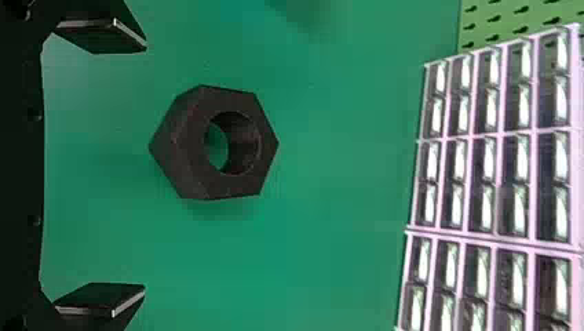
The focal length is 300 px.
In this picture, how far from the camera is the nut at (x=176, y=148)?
202 mm.
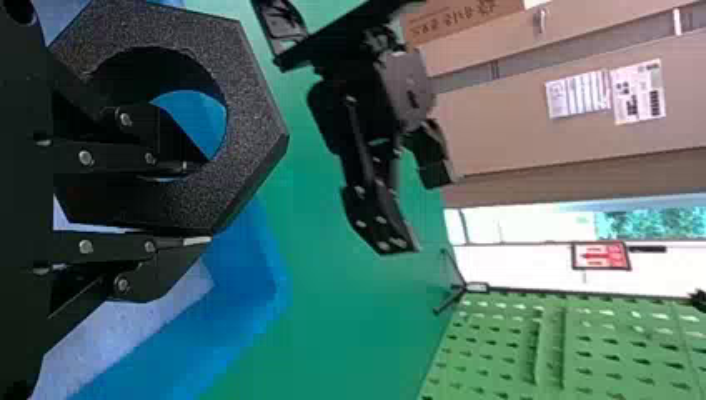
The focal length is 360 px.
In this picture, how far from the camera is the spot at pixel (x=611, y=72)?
1867 mm.
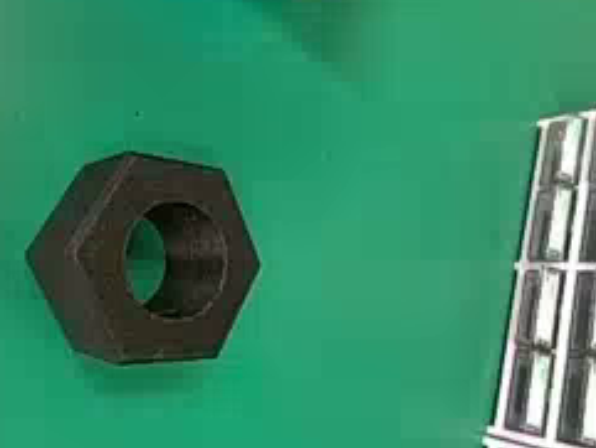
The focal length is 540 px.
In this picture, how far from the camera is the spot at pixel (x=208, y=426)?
287 mm.
